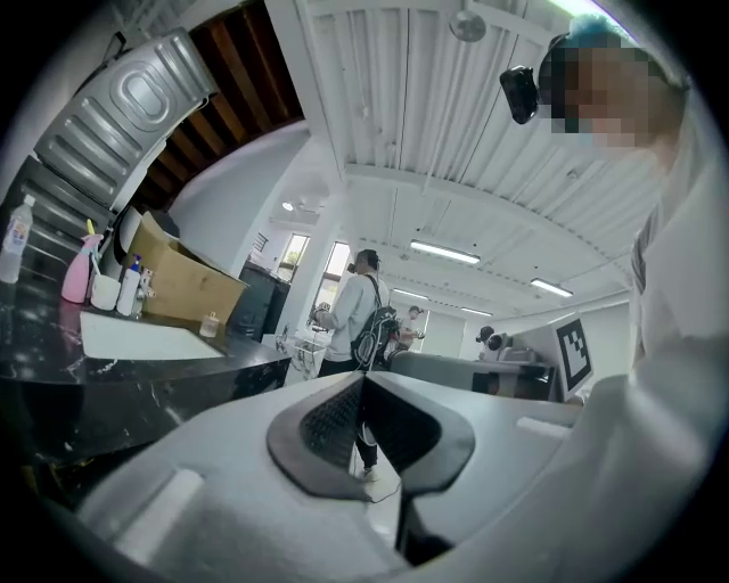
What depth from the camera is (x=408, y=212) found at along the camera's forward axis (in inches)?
98.15

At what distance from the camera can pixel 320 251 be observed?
76.72 inches

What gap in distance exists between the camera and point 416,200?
2.207 m

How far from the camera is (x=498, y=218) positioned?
6.322 feet

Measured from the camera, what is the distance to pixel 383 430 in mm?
82

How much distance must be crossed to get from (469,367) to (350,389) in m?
0.088

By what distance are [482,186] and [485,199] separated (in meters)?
0.170

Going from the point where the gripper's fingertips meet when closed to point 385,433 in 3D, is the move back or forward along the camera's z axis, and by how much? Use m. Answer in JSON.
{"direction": "back", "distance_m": 0.029}

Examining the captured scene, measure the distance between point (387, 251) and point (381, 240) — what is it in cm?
27.8

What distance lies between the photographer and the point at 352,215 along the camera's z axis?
2.782 m

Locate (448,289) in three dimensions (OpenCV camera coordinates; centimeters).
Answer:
(217.7, 0.4, 417.3)

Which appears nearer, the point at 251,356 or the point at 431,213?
the point at 251,356

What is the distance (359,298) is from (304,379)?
0.705 metres

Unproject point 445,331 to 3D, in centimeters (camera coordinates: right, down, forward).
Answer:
(209.0, 108.0, 406.9)

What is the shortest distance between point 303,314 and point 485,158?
2.559 m

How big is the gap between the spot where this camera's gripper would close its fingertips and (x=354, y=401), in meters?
0.026

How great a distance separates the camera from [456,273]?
3.579m

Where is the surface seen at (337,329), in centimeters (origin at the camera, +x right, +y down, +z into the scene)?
(-17.3, 26.5, 111.1)

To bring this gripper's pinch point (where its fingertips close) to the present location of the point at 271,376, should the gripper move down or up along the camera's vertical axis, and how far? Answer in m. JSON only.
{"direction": "down", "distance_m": 0.297}

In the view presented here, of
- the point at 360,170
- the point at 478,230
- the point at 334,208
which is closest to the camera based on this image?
the point at 360,170

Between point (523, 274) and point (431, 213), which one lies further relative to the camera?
point (523, 274)

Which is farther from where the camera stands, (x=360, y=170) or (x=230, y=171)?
(x=360, y=170)

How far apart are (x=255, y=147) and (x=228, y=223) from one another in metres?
1.104

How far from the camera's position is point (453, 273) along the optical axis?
11.826 ft

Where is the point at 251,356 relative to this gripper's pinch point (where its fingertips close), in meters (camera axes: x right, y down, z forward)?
(-0.429, 0.199, 0.442)

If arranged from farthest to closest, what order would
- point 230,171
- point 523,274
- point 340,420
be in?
1. point 523,274
2. point 230,171
3. point 340,420

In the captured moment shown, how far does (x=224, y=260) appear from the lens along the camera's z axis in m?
1.037
